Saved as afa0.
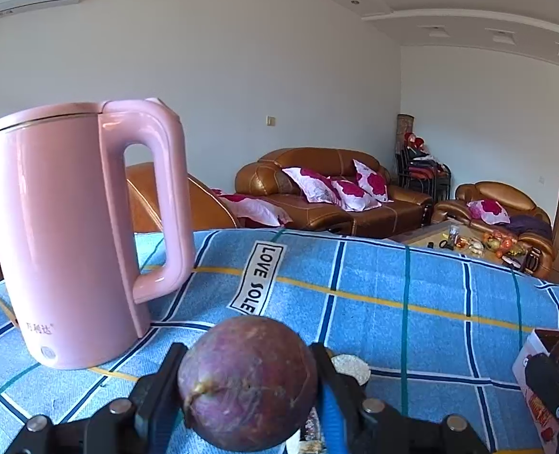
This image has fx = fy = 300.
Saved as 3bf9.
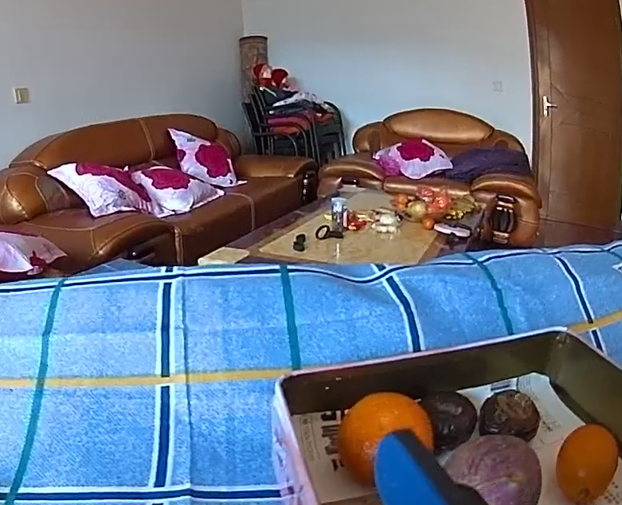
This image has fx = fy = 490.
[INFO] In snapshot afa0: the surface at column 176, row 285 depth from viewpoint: 23 centimeters
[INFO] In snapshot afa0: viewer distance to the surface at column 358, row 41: 315 centimeters
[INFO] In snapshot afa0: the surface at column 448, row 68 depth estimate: 330 centimeters
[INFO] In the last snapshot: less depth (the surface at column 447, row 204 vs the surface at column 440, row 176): the surface at column 447, row 204
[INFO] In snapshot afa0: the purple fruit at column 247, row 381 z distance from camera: 7 centimeters
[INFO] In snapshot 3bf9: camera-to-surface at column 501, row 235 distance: 297 centimeters
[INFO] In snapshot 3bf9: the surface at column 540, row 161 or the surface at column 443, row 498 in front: the surface at column 443, row 498
